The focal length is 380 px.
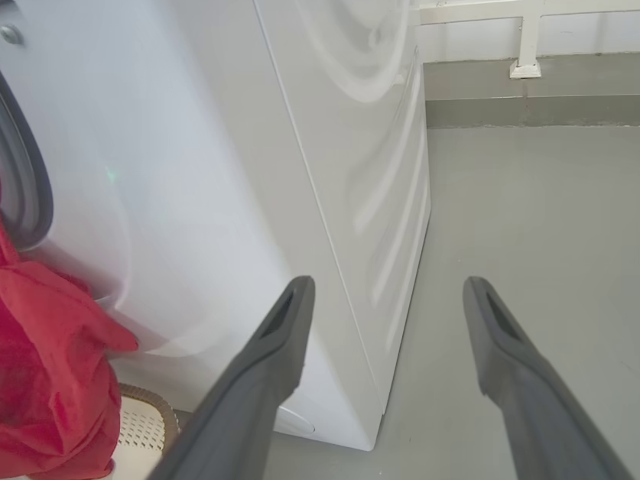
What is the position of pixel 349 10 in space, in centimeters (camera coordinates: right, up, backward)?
(1.9, 15.0, -23.8)

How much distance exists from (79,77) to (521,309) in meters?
0.51

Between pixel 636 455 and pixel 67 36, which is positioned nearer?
pixel 67 36

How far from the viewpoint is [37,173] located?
9.56 inches

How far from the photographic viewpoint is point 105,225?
253 millimetres

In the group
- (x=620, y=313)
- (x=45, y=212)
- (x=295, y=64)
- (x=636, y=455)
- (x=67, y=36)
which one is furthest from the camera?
(x=620, y=313)

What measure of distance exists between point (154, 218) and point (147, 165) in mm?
37

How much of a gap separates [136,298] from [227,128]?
17.6cm

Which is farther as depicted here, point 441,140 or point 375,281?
point 441,140

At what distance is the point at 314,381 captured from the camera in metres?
0.29

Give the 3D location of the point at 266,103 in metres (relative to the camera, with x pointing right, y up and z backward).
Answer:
(-0.023, 0.060, -0.168)

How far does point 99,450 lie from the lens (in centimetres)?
32.9

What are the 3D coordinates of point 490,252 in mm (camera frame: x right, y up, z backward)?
(268, -21, -558)

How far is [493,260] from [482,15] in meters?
0.57

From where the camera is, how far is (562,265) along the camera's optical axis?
505mm

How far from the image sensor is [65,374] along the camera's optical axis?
286 millimetres

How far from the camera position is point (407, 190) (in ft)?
1.50

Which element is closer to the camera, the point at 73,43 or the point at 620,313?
the point at 73,43

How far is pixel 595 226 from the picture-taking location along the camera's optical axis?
536 mm

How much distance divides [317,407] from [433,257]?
329 millimetres

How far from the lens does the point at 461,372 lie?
44.2cm

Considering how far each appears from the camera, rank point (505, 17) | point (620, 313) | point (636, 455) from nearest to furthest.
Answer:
point (636, 455) → point (620, 313) → point (505, 17)

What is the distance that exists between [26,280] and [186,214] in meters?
0.17
